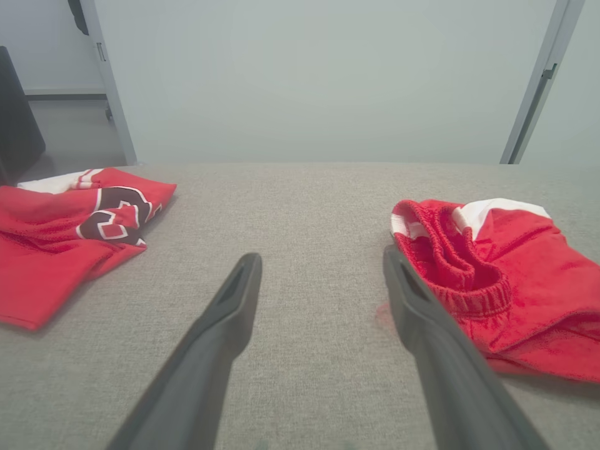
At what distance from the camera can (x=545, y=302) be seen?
0.596 feet

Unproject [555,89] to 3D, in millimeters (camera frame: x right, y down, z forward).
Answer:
(641, -341, 702)

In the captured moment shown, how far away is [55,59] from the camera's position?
208.6 centimetres

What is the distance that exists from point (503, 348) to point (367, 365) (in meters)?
0.082

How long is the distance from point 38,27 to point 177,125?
208.7 cm

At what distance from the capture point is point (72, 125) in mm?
1932

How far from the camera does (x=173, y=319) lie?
226 mm

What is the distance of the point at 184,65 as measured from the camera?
2.219 ft

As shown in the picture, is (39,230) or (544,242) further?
(39,230)

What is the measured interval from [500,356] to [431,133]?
0.694m

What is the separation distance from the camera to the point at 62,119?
2006mm

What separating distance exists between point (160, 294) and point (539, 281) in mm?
272

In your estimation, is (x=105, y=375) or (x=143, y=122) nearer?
(x=105, y=375)

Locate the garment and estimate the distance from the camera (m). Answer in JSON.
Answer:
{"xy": [545, 284], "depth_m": 0.193}

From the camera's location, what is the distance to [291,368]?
0.196 meters

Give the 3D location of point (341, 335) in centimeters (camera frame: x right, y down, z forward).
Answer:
(2.8, 7.6, 21.2)

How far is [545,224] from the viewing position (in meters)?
0.231

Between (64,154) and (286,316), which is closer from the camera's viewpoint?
(286,316)
